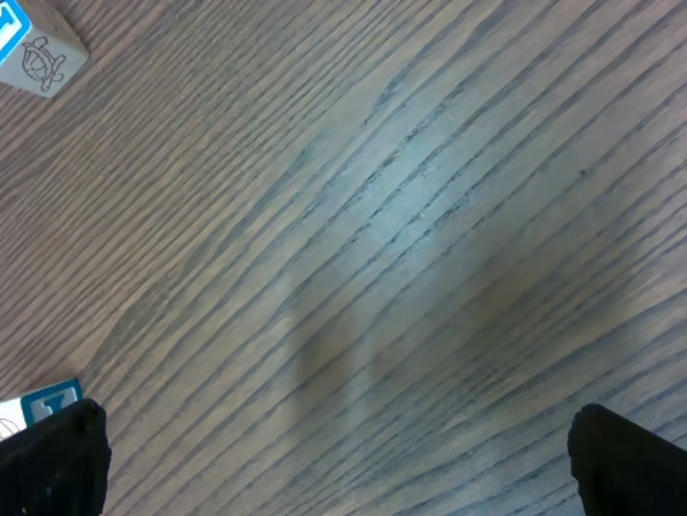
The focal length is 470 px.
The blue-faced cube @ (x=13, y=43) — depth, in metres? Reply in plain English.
I'd estimate 0.190 meters.
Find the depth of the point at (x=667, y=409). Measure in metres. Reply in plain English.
It's about 0.156 meters away.
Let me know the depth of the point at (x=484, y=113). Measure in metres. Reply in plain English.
0.169 meters.
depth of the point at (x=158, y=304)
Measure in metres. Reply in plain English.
Roughly 0.207 meters.
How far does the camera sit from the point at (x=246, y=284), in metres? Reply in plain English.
0.196 meters.
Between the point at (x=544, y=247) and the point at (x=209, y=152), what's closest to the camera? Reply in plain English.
Going with the point at (x=544, y=247).
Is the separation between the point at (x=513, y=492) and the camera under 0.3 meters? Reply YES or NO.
YES
